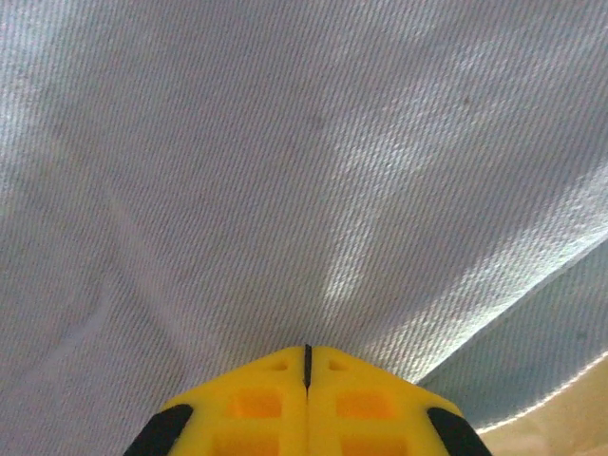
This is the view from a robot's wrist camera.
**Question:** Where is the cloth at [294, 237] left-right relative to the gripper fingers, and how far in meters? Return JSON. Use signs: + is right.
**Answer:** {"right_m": -0.004}

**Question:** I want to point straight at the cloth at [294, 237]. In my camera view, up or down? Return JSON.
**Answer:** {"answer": "up"}

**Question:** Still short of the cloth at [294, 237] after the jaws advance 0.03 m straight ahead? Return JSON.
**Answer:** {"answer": false}

